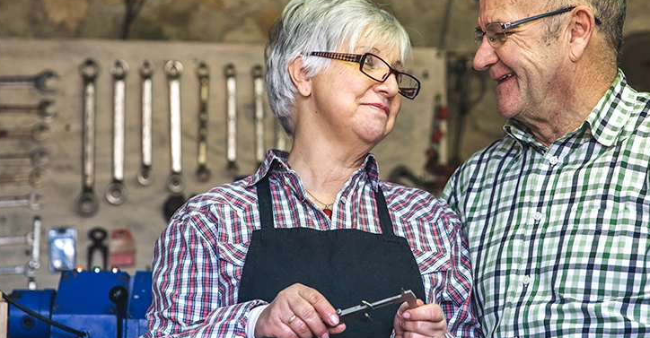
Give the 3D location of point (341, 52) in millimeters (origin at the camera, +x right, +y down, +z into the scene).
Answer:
(38, -270, 2008)

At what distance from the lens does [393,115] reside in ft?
6.81

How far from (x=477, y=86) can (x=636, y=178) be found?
299 centimetres

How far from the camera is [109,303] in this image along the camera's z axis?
2.55 m

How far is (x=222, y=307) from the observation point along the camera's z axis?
177 centimetres

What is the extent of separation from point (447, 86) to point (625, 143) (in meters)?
2.91

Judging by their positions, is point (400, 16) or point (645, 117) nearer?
point (645, 117)

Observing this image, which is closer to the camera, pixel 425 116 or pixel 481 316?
pixel 481 316

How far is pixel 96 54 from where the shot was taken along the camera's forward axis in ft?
13.9

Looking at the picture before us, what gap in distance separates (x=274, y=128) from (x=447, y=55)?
1.13 metres

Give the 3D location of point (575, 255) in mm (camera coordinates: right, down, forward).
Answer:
(540, 186, 1866)

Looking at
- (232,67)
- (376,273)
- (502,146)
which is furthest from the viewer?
(232,67)

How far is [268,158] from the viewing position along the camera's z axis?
201cm

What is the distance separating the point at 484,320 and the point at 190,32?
290cm

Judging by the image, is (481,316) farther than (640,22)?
No

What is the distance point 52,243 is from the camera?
4.10 metres

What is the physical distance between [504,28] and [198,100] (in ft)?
8.22

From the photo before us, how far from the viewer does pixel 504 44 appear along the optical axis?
2042mm

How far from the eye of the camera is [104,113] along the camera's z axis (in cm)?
424

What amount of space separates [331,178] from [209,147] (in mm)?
2328

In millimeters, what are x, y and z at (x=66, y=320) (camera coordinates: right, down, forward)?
(-733, 431, 2499)

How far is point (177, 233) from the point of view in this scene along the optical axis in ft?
6.15

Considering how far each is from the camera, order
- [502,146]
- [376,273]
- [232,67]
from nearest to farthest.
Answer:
[376,273]
[502,146]
[232,67]
